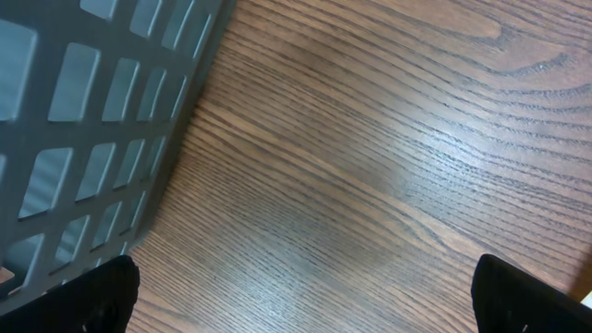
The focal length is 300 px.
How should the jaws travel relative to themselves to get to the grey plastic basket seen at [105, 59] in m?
0.069 m left / 0.060 m up / 0.044 m forward
